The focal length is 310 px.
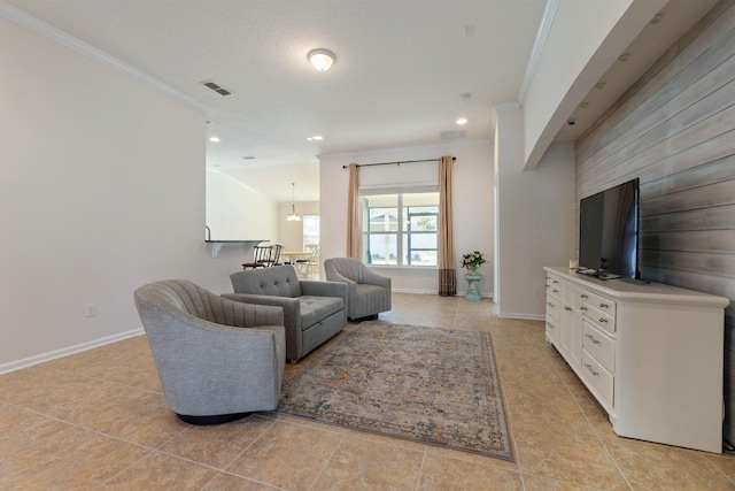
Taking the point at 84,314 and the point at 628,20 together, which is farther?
the point at 84,314

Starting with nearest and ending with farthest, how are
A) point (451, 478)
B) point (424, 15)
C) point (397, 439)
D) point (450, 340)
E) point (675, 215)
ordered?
point (451, 478), point (397, 439), point (675, 215), point (424, 15), point (450, 340)

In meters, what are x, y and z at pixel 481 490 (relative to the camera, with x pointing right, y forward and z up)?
(0.50, 1.33, -1.07)

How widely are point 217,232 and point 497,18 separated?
837cm

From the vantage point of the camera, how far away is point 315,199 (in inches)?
443

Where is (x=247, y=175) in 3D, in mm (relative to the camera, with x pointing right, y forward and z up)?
(-3562, 9055, 2079)

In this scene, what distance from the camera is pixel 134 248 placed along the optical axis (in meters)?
3.49

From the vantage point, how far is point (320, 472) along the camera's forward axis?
4.74 feet

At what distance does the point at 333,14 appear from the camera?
2584 millimetres

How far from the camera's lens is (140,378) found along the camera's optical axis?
2422mm

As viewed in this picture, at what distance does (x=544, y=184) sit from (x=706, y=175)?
245cm

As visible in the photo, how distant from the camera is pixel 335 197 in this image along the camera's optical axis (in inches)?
262

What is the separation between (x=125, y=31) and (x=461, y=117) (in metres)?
4.16

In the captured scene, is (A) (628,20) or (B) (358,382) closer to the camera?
(A) (628,20)

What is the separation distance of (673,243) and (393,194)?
4.76 m

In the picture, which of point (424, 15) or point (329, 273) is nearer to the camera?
point (424, 15)

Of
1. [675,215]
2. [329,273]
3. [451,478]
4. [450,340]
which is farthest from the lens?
[329,273]

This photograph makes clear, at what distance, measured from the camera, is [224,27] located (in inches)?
108

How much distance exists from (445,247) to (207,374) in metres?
4.84

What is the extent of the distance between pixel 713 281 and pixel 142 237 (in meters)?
4.95

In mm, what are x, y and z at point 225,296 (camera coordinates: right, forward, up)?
(-1335, 2871, -476)

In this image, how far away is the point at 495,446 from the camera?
1613 mm

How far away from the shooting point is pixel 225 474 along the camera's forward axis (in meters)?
1.42
